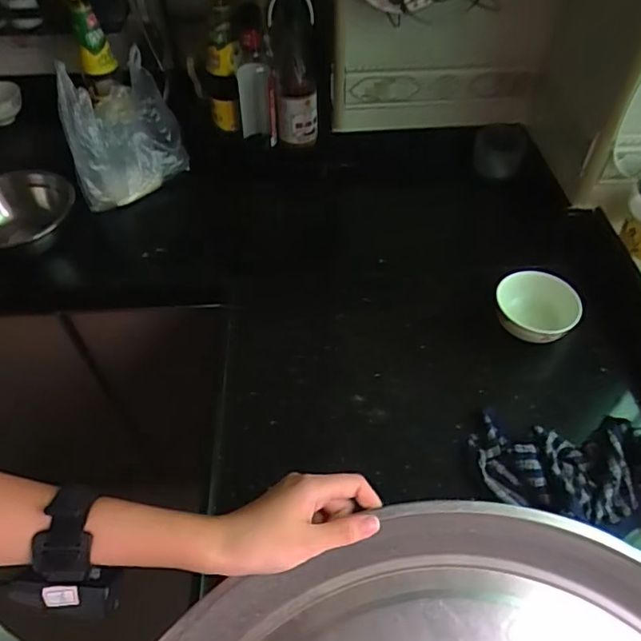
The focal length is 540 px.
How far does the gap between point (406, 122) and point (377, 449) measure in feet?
1.882

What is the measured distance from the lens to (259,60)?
0.899m

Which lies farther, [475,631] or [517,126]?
[517,126]

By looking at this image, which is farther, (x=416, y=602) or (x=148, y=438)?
(x=148, y=438)

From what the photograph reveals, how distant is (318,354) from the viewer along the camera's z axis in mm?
723

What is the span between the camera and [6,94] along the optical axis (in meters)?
1.124

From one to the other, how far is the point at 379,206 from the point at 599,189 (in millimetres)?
412

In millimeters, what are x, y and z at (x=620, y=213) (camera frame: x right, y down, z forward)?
(459, -163, 822)

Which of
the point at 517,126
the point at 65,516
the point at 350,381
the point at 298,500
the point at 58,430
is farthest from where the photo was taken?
the point at 58,430

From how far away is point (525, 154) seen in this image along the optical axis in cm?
94.1

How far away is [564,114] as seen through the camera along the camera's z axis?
0.887m

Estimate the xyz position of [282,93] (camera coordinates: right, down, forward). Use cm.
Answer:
(-6.7, -39.9, 94.3)

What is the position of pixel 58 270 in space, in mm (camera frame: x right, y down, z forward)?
(-429, -82, 881)

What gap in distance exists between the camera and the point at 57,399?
1052 mm

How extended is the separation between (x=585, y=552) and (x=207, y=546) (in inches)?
11.25

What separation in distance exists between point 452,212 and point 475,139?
17.3 cm

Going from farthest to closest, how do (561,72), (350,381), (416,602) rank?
(561,72) > (350,381) > (416,602)

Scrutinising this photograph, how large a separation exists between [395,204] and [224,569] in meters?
0.825

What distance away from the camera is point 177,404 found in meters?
1.069

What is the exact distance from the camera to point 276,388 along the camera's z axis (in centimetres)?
68.9

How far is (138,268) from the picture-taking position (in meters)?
1.040

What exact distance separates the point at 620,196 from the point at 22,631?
972mm

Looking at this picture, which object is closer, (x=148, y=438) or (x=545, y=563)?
(x=545, y=563)
